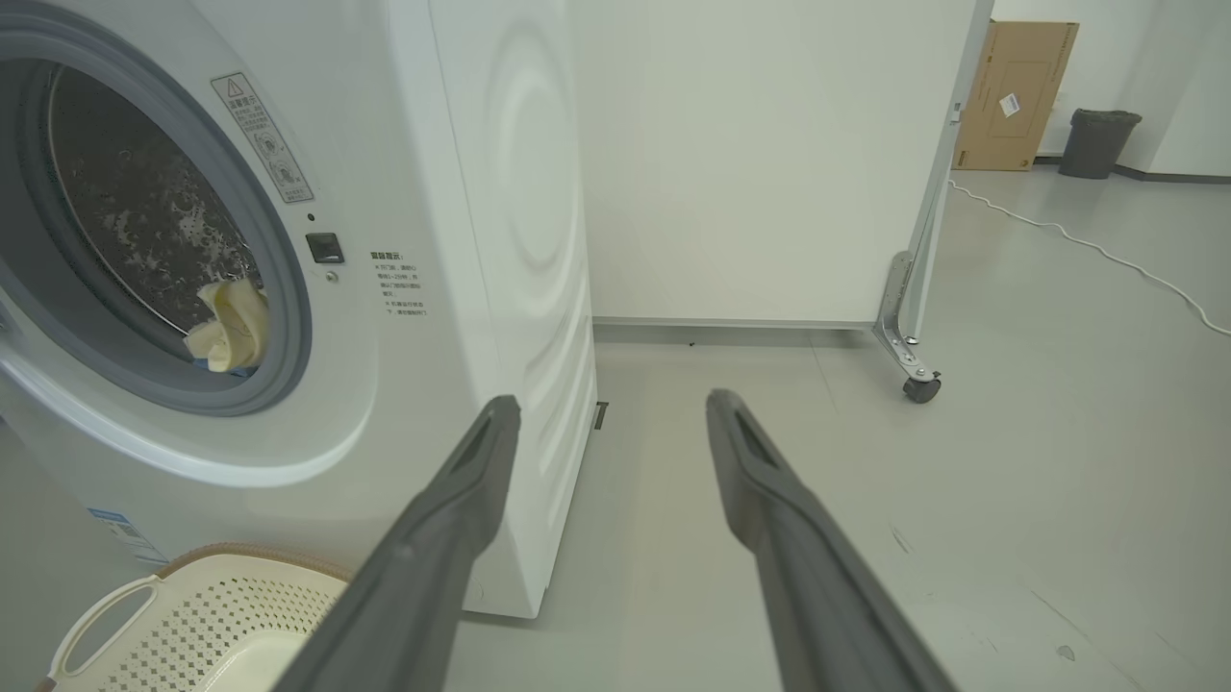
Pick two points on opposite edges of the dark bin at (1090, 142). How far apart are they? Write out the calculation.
Physical size ≈ 25.6 cm
Edge pixels: (1068, 136), (1121, 150)
Size in pixels = √((1121 − 1068)² + (150 − 136)²) = 55 px
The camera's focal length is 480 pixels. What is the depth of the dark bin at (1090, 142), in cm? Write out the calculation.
Depth = focal length × physical size / size in pixels = 480 × 25.6 / 55 = 223.4 cm
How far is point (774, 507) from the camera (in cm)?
8.1
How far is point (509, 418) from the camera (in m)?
0.104
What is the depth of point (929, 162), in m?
0.838
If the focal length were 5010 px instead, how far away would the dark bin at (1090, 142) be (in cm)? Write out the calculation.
Depth = focal length × physical size / size in pixels = 5010 × 25.6 / 55 = 2331.9 cm
